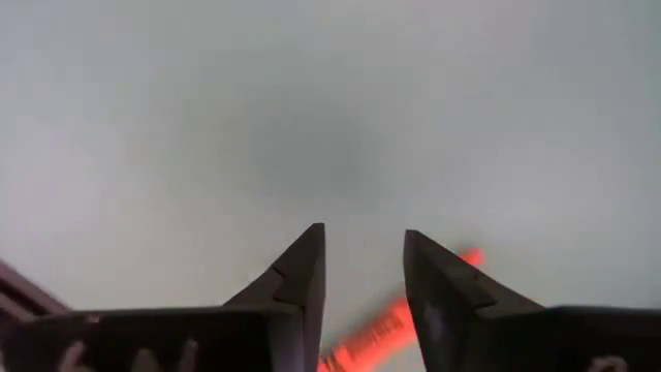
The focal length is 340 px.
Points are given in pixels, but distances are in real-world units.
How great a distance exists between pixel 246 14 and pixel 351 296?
11.5 centimetres

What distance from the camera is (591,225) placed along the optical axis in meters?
0.136

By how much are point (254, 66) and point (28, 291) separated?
0.123 meters

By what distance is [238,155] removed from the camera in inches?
4.60

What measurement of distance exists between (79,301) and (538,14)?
201 mm

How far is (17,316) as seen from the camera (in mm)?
122

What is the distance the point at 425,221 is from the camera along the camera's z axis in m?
0.132

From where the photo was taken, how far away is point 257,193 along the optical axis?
12.4cm

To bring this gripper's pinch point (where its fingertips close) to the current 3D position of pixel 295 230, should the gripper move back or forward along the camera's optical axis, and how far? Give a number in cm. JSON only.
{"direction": "forward", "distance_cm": 2.3}

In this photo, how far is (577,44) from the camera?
10.5cm

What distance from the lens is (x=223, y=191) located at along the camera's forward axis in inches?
4.83

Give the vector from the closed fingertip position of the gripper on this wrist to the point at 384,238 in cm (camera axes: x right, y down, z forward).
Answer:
(0.9, 0.2, 2.6)

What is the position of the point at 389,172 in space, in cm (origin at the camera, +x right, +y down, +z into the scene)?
(2.0, -0.6, 12.2)

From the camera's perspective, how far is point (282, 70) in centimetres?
10.4

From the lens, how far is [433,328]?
0.261 feet

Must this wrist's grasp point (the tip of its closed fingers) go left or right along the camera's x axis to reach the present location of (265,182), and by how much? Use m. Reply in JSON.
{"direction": "left", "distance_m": 0.036}

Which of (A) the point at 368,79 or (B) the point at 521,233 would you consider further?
(B) the point at 521,233

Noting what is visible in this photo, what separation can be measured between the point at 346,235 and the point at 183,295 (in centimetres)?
7.6

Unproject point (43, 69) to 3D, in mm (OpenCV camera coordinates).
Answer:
(-91, -37, 103)

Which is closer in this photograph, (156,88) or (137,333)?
(137,333)

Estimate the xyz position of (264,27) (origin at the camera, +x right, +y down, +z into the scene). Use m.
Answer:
(-0.021, -0.048, 0.099)

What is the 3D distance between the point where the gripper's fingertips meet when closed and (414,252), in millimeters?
22

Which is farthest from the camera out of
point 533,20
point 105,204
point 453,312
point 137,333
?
point 105,204

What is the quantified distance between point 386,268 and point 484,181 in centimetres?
5.3

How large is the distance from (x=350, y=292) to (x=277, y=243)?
1.58 inches

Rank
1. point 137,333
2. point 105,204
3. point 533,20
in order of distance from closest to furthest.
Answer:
1. point 137,333
2. point 533,20
3. point 105,204

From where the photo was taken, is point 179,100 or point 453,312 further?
point 179,100
